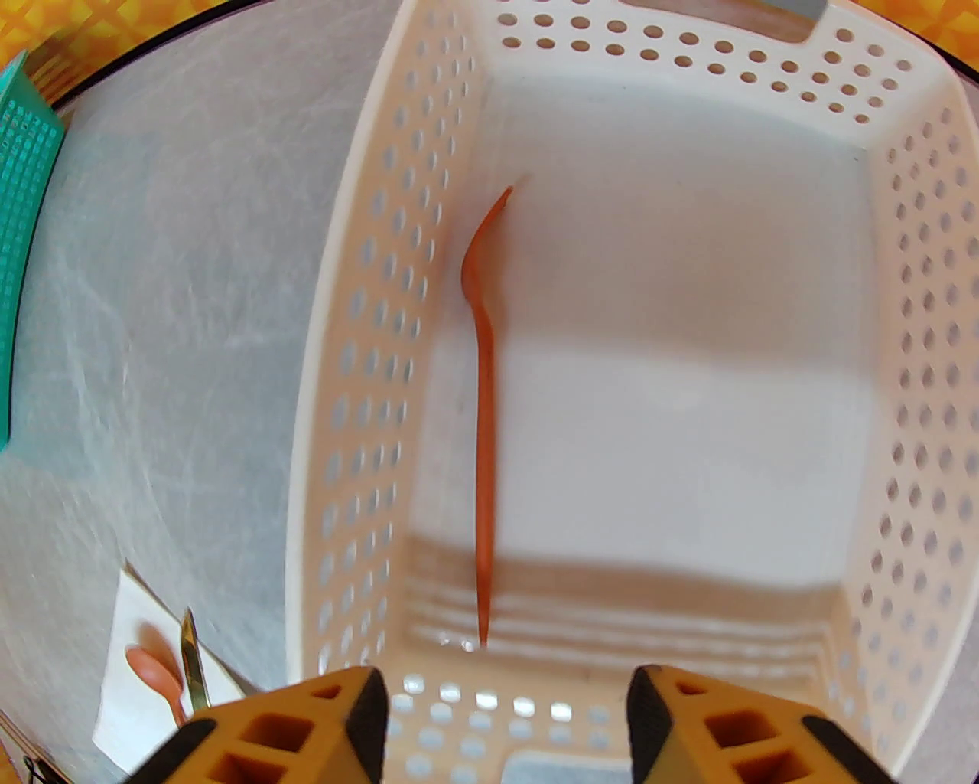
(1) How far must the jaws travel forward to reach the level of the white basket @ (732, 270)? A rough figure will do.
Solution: Projected onto the approach axis, the distance from the fingertips to the white basket @ (732, 270) comes to 13 centimetres.
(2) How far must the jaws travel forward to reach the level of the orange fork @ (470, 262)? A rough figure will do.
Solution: Projected onto the approach axis, the distance from the fingertips to the orange fork @ (470, 262) comes to 14 centimetres.
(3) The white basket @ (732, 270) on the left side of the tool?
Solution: No
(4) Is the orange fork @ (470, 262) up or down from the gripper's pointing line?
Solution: In the gripper frame, the vertical direction toward the orange fork @ (470, 262) is up.
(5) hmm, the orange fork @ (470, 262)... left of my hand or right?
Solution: The orange fork @ (470, 262) lies to the gripper's left.
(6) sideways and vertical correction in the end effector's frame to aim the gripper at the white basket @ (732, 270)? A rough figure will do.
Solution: The in-plane displacement from the gripper axis to the white basket @ (732, 270) amounts to 9 centimetres to the right and 5 centimetres up.
